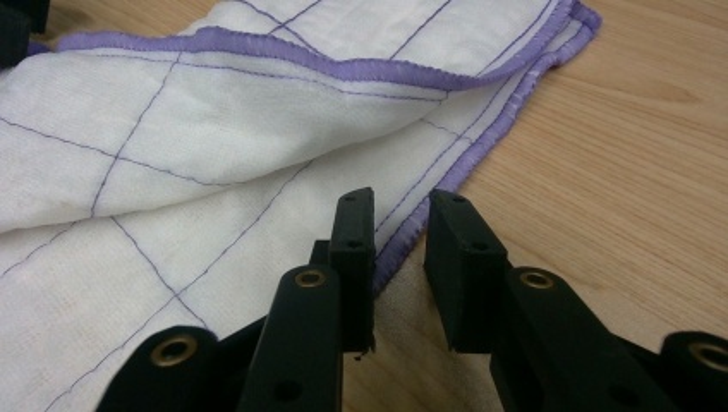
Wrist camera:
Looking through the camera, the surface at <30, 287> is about 3.8 inches away.
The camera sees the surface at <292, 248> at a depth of 3.9 inches.
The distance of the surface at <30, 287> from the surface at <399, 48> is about 5.5 inches.
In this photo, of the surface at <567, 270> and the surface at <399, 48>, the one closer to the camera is the surface at <567, 270>.
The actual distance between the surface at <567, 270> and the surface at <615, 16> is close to 5.2 inches.
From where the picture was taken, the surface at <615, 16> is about 6.6 inches away.
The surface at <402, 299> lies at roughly 4.1 inches from the camera.
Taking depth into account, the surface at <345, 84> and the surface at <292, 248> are 1.8 inches apart.
